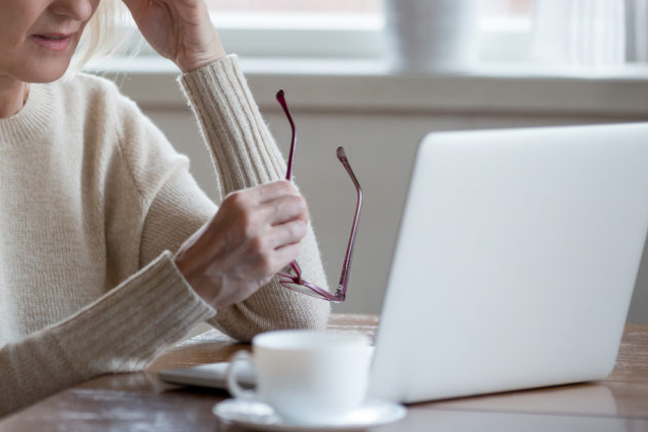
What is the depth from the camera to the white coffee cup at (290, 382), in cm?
201.5
